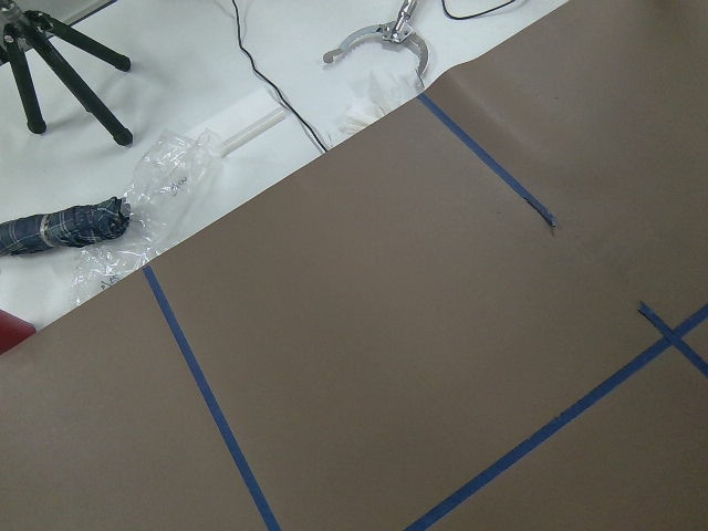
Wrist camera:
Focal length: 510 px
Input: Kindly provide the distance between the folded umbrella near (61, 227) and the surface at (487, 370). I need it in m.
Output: About 0.617 metres.
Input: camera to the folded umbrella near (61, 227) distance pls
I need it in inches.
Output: About 28.9 inches.
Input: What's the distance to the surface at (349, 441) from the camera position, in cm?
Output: About 48.8 centimetres.
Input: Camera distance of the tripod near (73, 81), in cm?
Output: About 77.8 centimetres.
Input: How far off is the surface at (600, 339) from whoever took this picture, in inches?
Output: About 19.4 inches.
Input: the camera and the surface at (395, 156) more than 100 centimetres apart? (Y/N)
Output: N.
